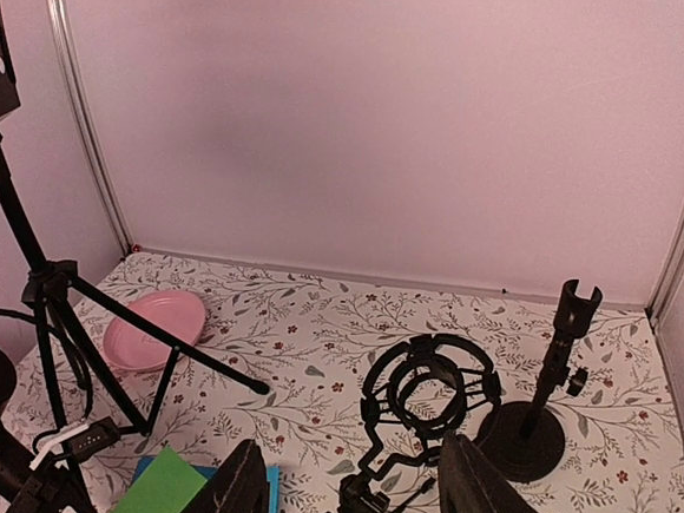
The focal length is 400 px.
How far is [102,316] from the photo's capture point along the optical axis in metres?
0.701

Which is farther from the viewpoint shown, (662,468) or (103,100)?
(103,100)

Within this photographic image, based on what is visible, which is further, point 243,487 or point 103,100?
point 103,100

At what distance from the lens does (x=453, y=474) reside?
0.276 ft

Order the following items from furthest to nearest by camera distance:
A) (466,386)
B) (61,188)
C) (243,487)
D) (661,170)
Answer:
(61,188)
(661,170)
(466,386)
(243,487)

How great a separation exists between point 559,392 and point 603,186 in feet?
1.019

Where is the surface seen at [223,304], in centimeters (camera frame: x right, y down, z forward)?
(-21.5, 8.8, 70.6)

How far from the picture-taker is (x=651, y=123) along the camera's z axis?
17.12 inches

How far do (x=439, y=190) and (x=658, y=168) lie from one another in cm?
35.7

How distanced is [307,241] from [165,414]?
39.9 cm

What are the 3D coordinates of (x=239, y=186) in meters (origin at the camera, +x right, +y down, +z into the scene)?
(-0.192, -0.130, 0.731)

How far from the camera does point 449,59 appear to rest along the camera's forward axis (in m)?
0.496

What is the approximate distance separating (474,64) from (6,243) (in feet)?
2.977

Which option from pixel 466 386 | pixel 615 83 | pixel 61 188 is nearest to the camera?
pixel 466 386

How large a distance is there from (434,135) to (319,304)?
1.107 feet

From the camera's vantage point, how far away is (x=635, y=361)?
48.4 centimetres

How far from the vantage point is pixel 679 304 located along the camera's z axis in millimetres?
507

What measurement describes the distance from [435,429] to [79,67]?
0.944 metres

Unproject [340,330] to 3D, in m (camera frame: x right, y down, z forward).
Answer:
(-0.003, 0.117, 0.626)

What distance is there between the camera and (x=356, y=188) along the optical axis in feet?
2.152

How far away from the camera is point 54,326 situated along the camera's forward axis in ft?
1.059

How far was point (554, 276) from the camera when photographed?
0.625 metres

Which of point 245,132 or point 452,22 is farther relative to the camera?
point 245,132
